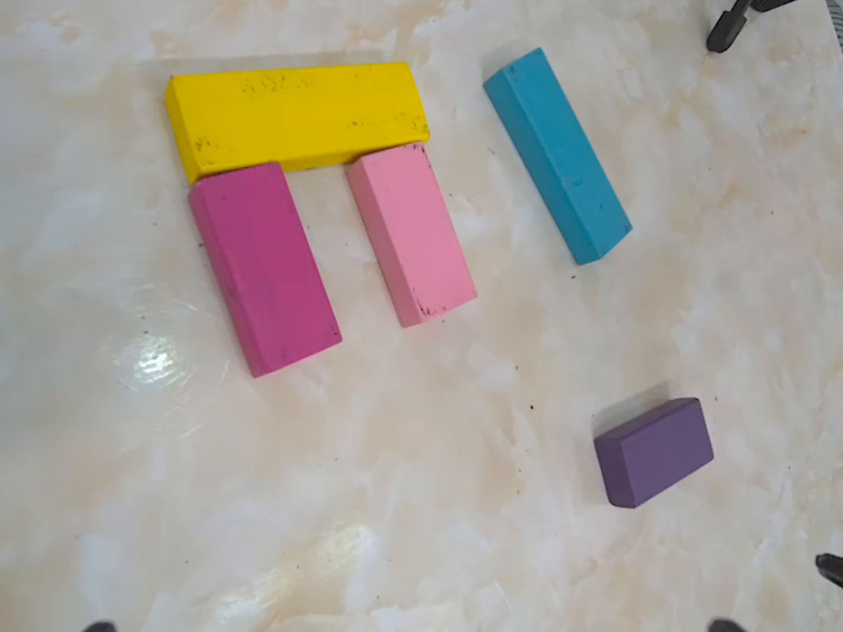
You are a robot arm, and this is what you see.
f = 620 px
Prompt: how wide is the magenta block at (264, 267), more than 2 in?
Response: no

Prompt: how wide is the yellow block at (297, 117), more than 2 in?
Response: no

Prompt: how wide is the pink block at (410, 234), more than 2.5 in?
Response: no

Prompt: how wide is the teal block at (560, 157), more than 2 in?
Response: no

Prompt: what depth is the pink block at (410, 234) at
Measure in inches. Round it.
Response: 9 in

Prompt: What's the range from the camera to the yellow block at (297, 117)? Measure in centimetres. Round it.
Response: 21 cm

